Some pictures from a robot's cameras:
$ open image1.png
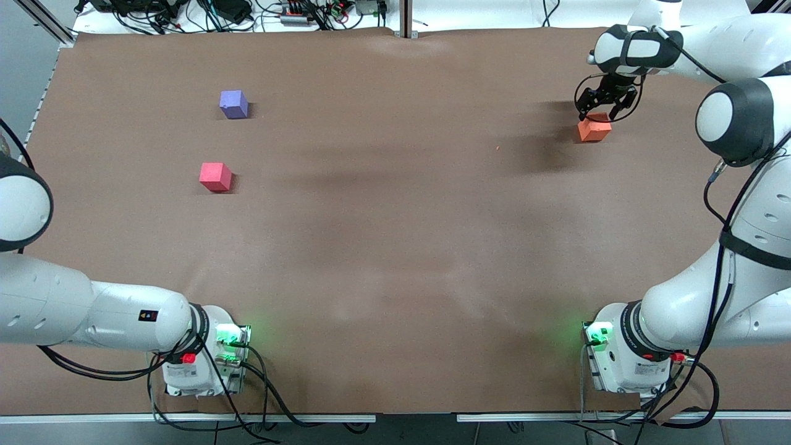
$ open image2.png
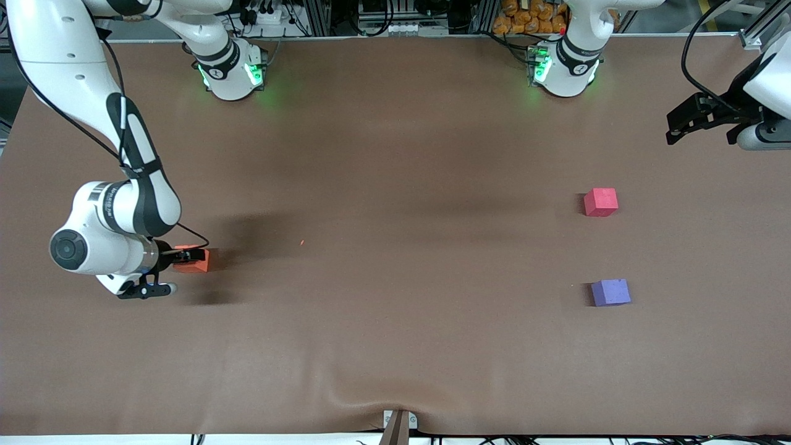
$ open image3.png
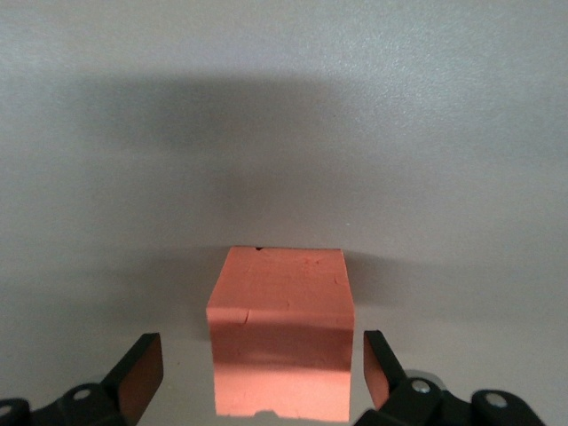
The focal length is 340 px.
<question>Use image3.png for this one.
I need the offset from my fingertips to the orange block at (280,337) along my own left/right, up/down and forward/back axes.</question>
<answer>Right: 0.8 cm; up: 0.8 cm; back: 1.4 cm</answer>
